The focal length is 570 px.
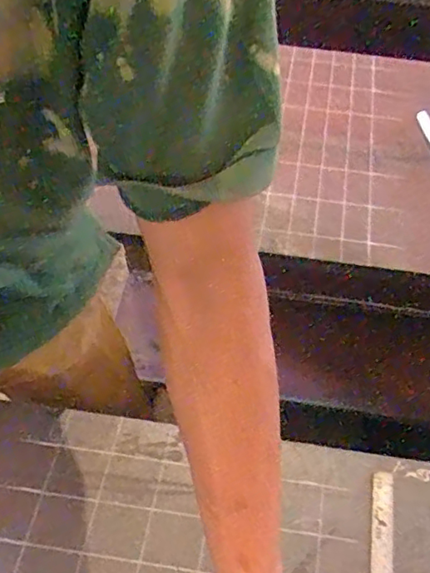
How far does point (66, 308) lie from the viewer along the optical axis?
1.975 feet

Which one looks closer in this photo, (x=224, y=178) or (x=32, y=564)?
(x=224, y=178)

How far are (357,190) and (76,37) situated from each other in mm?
568

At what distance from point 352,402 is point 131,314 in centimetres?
29.9

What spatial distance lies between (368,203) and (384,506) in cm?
39.3

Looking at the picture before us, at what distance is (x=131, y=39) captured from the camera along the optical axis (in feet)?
0.791

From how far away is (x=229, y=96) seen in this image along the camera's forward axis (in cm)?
26.7

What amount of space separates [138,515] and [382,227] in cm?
45.3

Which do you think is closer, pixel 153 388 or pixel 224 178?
pixel 224 178

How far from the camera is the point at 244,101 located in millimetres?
271

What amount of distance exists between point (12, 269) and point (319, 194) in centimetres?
44.9

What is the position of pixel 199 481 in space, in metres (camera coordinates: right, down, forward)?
(-0.010, 0.128, 0.364)

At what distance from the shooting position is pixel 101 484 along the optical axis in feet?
1.796

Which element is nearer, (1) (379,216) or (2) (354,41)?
(1) (379,216)

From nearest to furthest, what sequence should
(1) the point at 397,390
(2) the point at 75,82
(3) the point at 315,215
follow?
1. (2) the point at 75,82
2. (1) the point at 397,390
3. (3) the point at 315,215

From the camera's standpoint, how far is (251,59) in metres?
0.269

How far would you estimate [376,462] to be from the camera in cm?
55.3

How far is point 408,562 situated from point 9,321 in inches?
17.19

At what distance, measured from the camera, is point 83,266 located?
594 millimetres

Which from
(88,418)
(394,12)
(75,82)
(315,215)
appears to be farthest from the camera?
(394,12)

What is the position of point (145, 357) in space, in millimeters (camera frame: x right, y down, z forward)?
(-81, 83, 657)

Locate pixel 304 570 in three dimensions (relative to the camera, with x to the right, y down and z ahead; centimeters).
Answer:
(8.2, 26.0, 49.5)

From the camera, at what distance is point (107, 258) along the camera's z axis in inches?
24.63
